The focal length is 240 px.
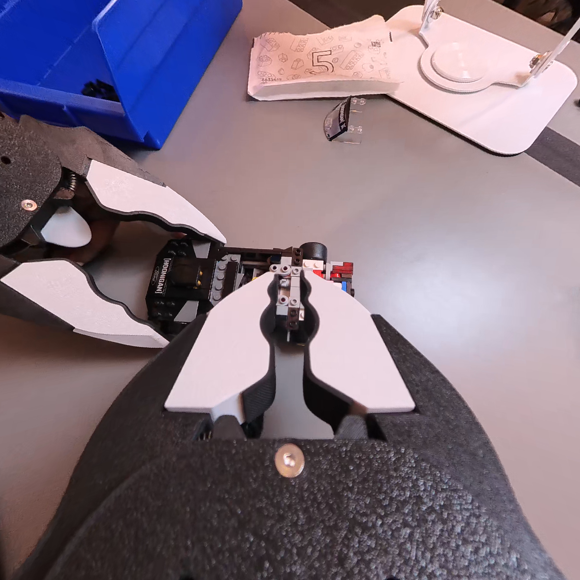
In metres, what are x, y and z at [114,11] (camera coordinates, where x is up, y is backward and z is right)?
(0.191, -0.167, -0.121)

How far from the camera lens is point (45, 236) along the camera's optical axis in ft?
0.490

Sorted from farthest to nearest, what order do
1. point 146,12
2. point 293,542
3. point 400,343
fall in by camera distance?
point 146,12 → point 400,343 → point 293,542

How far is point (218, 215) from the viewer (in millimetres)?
231

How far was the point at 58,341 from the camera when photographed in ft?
0.644

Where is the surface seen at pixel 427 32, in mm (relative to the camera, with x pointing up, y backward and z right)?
(312, -296, 168)

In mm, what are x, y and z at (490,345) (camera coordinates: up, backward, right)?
(-43, -188, 155)

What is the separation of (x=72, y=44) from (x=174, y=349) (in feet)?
1.543

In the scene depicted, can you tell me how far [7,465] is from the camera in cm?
17.0

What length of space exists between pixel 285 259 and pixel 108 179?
12.2cm

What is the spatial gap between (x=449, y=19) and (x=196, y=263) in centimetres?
44.1

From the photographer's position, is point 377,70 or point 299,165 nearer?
point 299,165

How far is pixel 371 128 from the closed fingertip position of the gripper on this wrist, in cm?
22.0

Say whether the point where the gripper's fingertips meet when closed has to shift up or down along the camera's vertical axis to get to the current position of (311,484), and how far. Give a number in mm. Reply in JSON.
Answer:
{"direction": "down", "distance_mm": 45}

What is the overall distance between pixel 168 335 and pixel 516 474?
0.836 feet

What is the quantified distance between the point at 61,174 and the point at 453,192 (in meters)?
0.303

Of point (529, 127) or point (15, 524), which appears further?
point (529, 127)

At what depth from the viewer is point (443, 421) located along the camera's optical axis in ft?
0.197

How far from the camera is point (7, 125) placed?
0.409 ft

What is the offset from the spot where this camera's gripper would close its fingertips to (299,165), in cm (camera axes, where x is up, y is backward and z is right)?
(11.9, -10.4, 1.0)

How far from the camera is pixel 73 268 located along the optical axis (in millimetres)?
141

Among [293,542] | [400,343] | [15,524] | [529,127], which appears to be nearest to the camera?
[293,542]

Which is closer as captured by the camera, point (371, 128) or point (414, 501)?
point (414, 501)

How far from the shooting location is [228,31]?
1.043 ft

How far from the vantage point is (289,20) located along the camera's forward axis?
12.73 inches

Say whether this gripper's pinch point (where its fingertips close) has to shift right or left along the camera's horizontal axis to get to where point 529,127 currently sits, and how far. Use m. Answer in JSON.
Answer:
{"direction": "right", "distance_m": 0.248}

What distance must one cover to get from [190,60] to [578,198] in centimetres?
41.2
